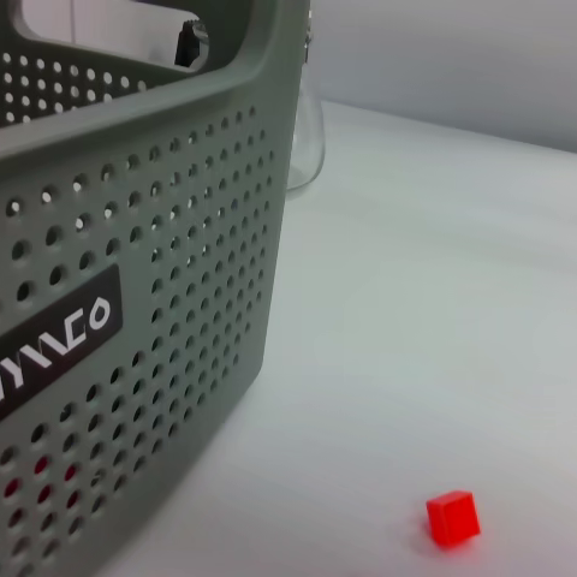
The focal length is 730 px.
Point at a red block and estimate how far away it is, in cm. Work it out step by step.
Position in the image: (452, 513)
Opposite edges: (430, 524), (476, 513)
Size in pixels = √((476 - 430)² + (524 - 513)²) = 47 px
Real size ≈ 1.8 cm
Depth = focal length × real size / size in pixels = 730 × 1.8 / 47 = 28.0 cm
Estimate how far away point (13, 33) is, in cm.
37.0
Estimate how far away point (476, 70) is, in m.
0.792
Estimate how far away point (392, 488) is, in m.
0.298
